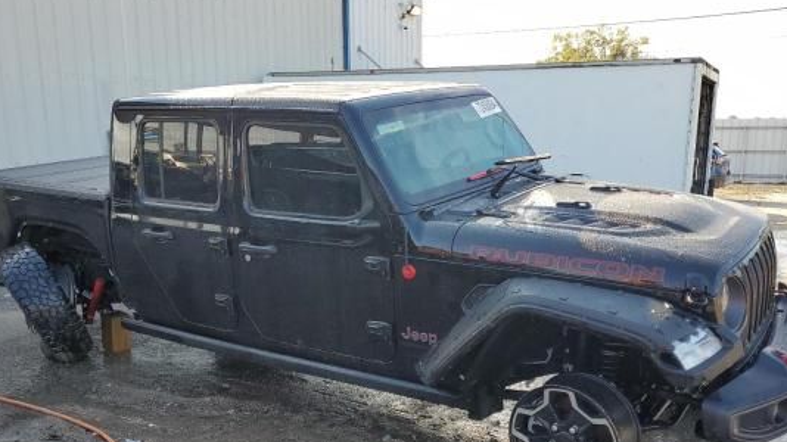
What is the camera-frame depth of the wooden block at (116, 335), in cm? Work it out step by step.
Edges: (116, 314), (116, 356)
Actual size across the line of sight ≈ 31.3 cm
Apparent size = 356 − 314 = 42 px
Focal length ≈ 730 px
Distance = focal length × actual size ÷ apparent size = 730 × 31.3 ÷ 42 = 544.0 cm
